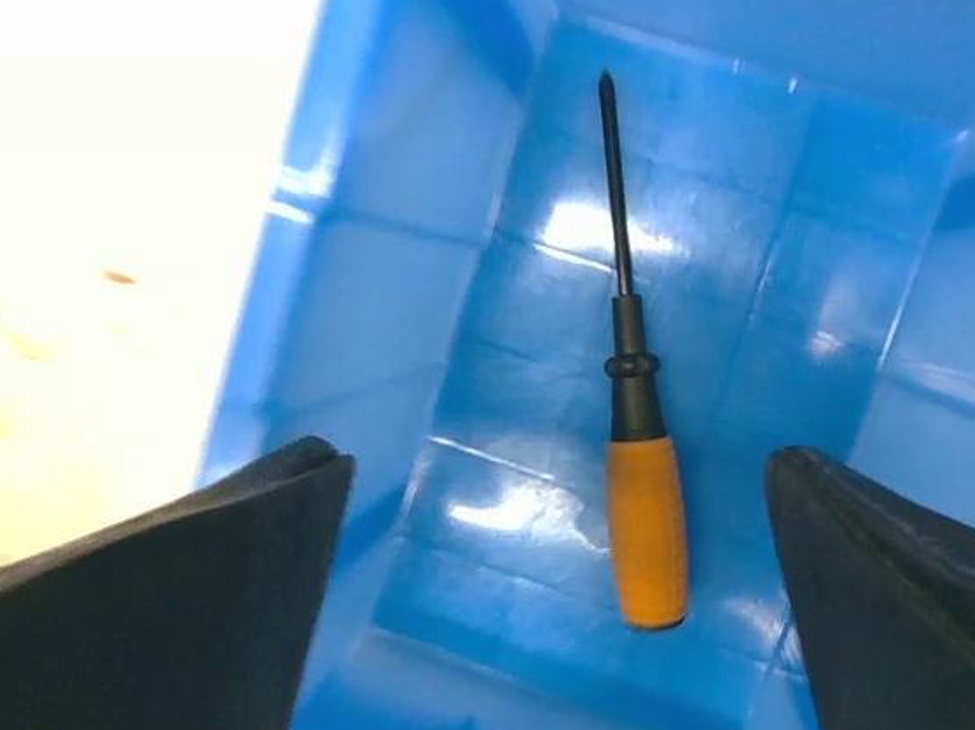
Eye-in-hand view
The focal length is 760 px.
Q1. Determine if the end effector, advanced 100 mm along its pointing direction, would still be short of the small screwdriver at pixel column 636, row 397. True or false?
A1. False.

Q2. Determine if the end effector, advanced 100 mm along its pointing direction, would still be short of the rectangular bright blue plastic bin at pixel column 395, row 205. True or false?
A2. False.

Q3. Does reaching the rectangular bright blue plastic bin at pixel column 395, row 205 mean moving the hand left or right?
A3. Going by the photo, left.

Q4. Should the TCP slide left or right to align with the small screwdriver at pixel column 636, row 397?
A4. Right.

